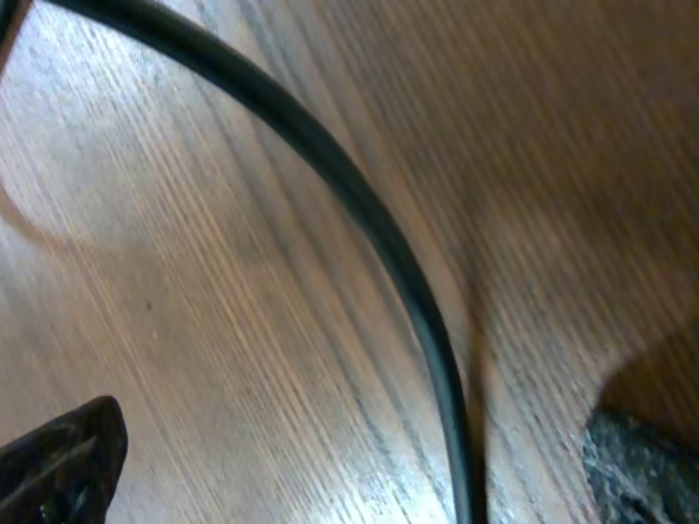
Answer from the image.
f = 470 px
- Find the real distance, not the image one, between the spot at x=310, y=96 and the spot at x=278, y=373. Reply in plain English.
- Going straight from the spot at x=310, y=96 to the spot at x=278, y=373 covers 0.074 m.
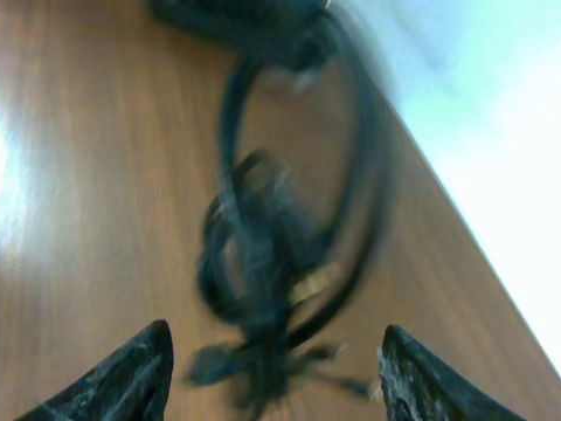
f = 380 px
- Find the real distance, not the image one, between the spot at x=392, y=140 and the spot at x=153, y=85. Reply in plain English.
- Going straight from the spot at x=392, y=140 to the spot at x=153, y=85 covers 0.443 m.
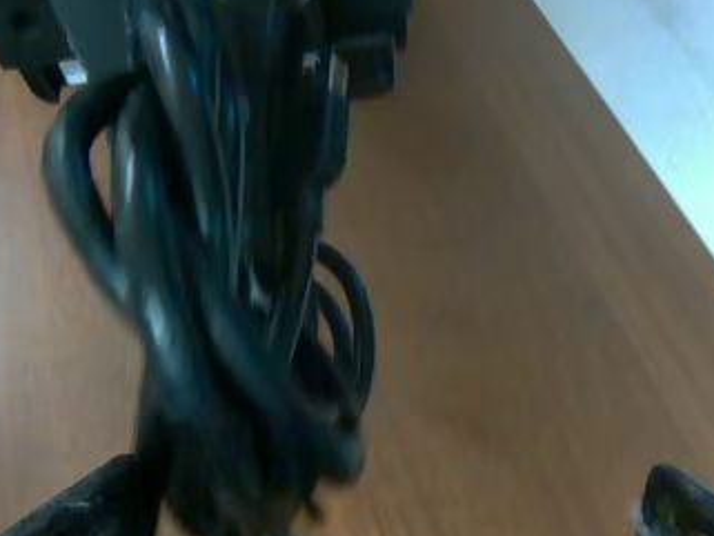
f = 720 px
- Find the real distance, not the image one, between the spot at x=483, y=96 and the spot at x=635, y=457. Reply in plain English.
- Going straight from the spot at x=483, y=96 to the spot at x=635, y=457 covers 0.405 m.
